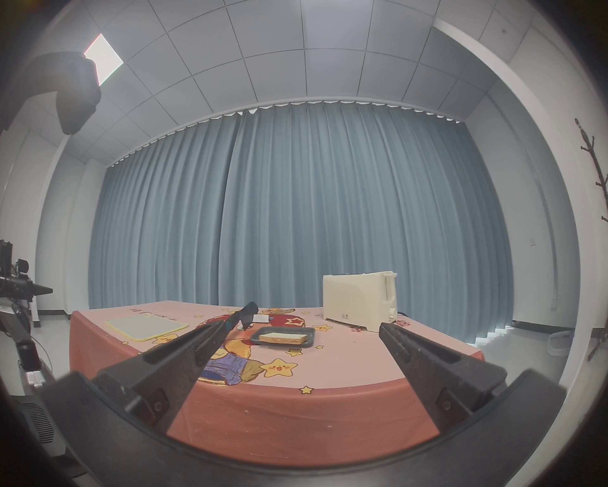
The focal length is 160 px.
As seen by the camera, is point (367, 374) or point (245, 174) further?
point (245, 174)

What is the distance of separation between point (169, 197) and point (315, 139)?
1.708m

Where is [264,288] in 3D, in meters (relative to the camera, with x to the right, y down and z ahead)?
(-0.316, 0.364, 1.271)

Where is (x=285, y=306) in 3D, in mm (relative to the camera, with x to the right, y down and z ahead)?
(-143, 495, 1236)

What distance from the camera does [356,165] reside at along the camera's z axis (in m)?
1.405

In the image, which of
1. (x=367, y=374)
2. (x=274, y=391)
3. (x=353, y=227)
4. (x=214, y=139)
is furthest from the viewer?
(x=214, y=139)

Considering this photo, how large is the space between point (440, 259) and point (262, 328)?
1.588 meters

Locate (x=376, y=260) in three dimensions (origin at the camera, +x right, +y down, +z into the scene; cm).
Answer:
(59.5, 13.8, 126.8)

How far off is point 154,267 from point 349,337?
77.72 inches

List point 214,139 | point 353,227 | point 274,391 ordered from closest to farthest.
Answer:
1. point 274,391
2. point 353,227
3. point 214,139

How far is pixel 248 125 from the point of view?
62.12 inches

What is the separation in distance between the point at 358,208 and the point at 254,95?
1.770 metres

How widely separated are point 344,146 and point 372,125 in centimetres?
50.8

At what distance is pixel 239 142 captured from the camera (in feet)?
4.908

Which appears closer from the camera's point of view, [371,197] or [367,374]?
[367,374]

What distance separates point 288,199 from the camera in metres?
1.379

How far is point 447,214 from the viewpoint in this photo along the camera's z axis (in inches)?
50.86

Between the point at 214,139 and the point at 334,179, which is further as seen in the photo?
the point at 214,139

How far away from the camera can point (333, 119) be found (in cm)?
153.0

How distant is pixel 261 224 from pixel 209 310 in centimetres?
85.1

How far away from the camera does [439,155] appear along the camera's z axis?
1.405 m

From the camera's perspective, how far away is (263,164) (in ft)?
4.786

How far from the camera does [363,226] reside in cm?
131.5
